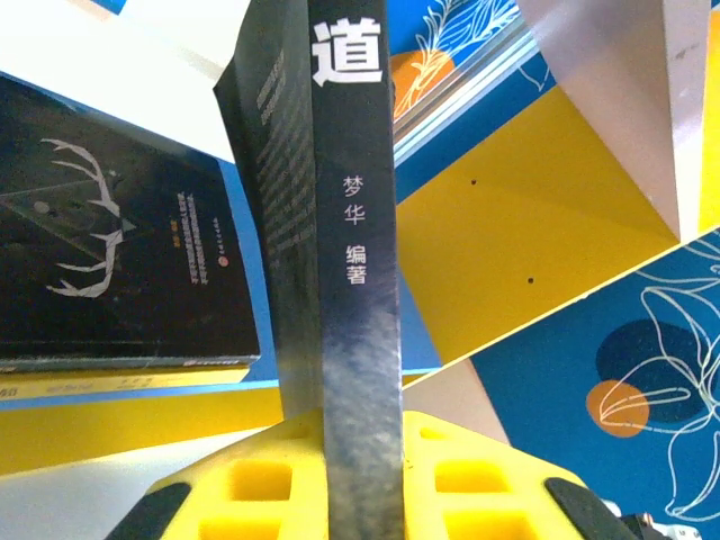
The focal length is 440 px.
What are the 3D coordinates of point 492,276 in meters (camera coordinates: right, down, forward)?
(0.139, 0.007, 0.467)

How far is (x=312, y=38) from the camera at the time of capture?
2.63 inches

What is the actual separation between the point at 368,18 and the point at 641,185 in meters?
0.370

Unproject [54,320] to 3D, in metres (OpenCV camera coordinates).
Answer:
(-0.124, 0.021, 0.178)

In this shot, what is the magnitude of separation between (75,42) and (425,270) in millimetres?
416

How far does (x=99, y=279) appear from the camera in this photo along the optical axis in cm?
20.1

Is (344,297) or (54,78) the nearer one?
(344,297)

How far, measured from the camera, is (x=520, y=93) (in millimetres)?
600

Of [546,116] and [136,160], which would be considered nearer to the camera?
[136,160]

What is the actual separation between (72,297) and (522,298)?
0.385 m

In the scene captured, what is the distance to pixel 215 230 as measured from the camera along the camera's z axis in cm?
27.2

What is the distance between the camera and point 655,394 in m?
0.472

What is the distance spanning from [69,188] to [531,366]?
1.691 ft

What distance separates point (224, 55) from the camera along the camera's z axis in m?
0.484

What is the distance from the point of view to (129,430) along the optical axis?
33.4cm

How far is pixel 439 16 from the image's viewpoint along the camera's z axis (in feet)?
1.749

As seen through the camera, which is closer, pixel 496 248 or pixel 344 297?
pixel 344 297

